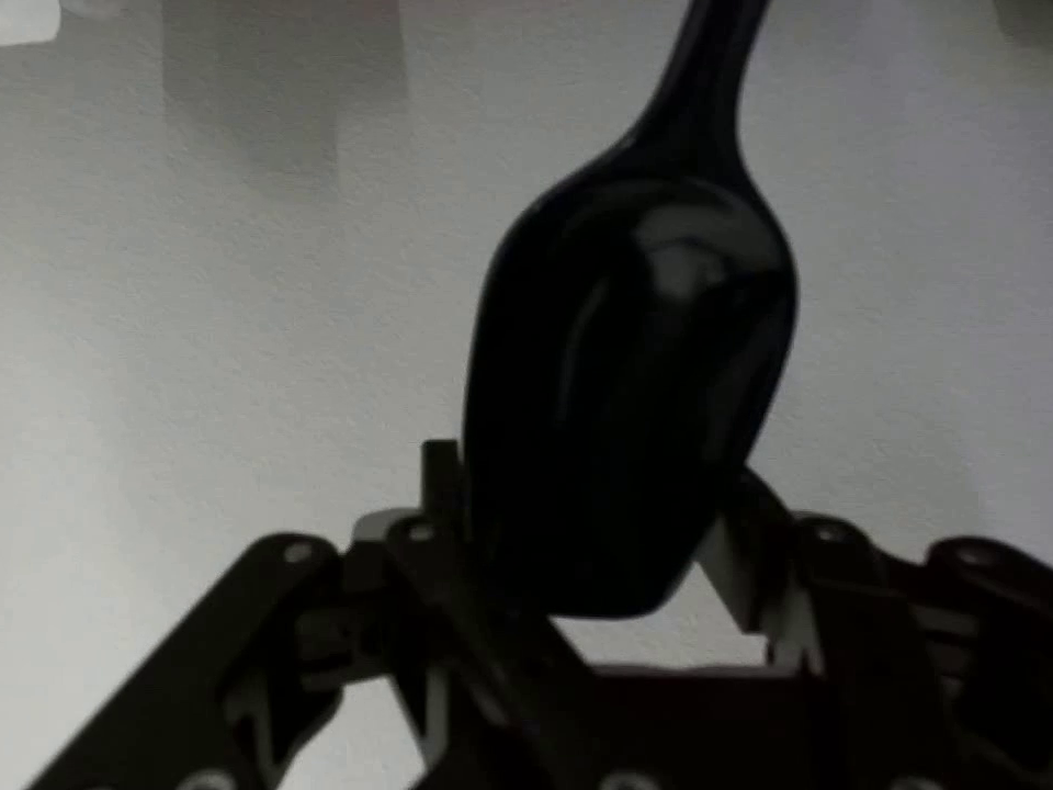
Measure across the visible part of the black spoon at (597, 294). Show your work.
Actual size: about 4.9 cm
Edge pixels: (488, 274), (791, 331)
Apparent size = sqrt((791 - 488)^2 + (331 - 274)^2) = 308 px
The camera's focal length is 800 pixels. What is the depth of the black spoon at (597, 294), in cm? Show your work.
Distance = focal length * actual size / apparent size = 800 * 4.9 / 308 = 12.7 cm
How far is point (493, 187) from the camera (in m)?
0.589
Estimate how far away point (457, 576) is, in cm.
11.0
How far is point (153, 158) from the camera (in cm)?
58.8
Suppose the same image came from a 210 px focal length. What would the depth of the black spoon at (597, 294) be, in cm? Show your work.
Distance = focal length * actual size / apparent size = 210 * 4.9 / 308 = 3.3 cm
